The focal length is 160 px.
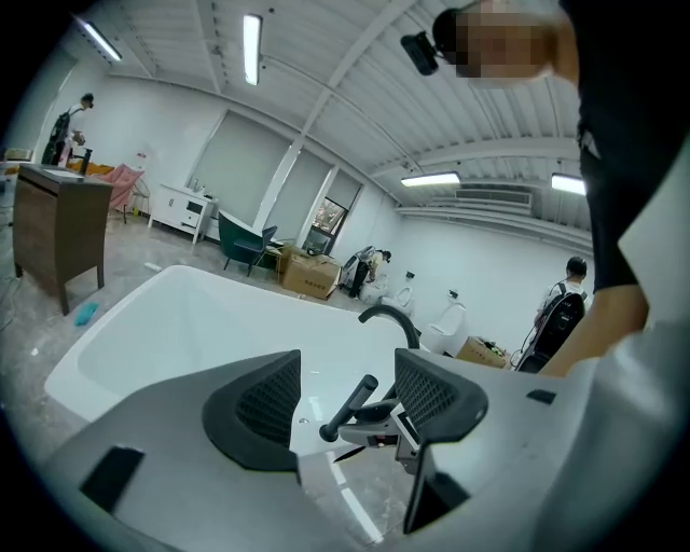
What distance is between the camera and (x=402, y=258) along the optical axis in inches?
158.77

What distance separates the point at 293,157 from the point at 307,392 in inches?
149.10

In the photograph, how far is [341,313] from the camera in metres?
1.02

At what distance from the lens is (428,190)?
3097 mm

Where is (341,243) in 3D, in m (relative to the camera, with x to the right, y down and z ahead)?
(-0.193, -0.703, 3.837)

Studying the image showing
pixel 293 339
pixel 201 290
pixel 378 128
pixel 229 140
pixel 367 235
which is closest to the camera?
pixel 201 290

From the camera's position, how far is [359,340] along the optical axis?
104.6cm

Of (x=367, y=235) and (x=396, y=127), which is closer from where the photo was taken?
(x=396, y=127)

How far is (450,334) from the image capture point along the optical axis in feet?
7.28

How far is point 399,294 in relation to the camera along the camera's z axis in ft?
10.98

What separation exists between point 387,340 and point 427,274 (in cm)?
273.2

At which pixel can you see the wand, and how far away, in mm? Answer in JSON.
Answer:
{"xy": [350, 405], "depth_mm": 237}

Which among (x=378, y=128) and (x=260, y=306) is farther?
(x=378, y=128)

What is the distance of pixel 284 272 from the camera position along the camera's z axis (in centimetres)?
250.9

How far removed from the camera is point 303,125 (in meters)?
2.46

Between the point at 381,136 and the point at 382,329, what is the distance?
293.0 centimetres

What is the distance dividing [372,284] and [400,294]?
69.4 cm

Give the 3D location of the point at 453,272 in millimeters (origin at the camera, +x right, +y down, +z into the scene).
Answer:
(2042, -5, 2892)
